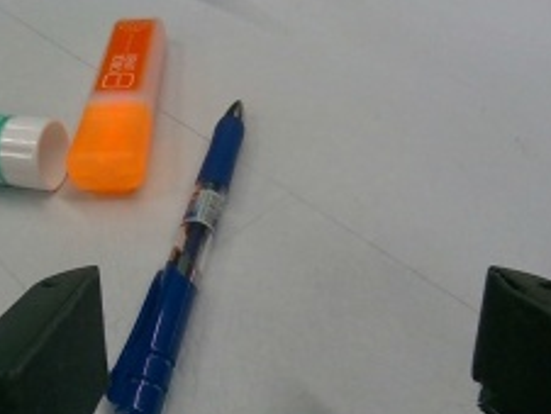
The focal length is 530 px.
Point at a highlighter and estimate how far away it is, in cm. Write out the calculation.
Position in the image: (120, 101)
Endpoints: (88, 100), (155, 111)
Size in pixels = sqrt((155 - 88)^2 + (111 - 100)^2) = 68 px
Physical size ≈ 2.6 cm
Distance = focal length * physical size / size in pixels = 530 * 2.6 / 68 = 20.3 cm
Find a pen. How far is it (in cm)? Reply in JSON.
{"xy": [184, 271], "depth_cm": 16.1}
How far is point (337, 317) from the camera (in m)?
0.160
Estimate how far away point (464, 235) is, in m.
0.181
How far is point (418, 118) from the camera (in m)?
0.222
